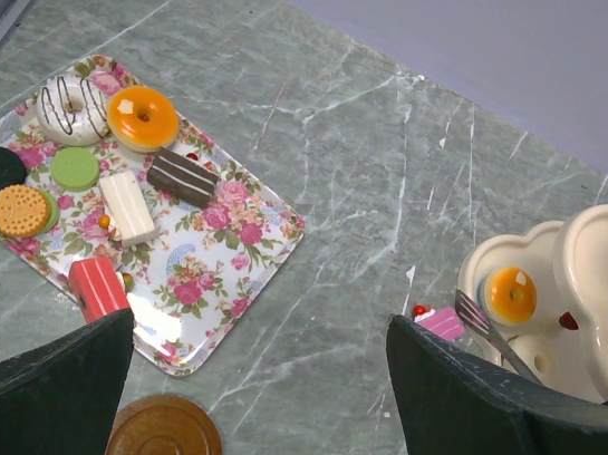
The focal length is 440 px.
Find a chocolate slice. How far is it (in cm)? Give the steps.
Pixel: (172, 173)
Opposite edges: (152, 163), (212, 192)
Apparent size = √((212 - 152)² + (192 - 163)²) = 67 px
True size ≈ 6.5 cm
Depth = focal length · true size / apparent size = 440 · 6.5 / 67 = 42.7 cm
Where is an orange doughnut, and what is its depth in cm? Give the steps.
Pixel: (142, 117)
Opposite edges: (127, 88), (157, 149)
Apparent size = √((157 - 127)² + (149 - 88)²) = 68 px
True size ≈ 6.6 cm
Depth = focal length · true size / apparent size = 440 · 6.6 / 68 = 42.7 cm
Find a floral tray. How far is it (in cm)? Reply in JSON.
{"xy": [214, 255], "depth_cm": 44.9}
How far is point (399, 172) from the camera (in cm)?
54.5
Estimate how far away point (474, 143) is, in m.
0.592
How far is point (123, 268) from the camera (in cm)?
42.0
